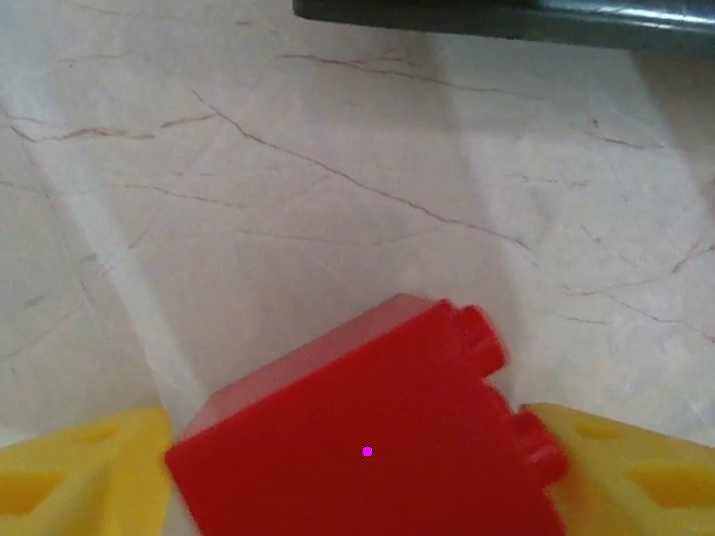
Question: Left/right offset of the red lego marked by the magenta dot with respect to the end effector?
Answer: 0.3 cm to the right

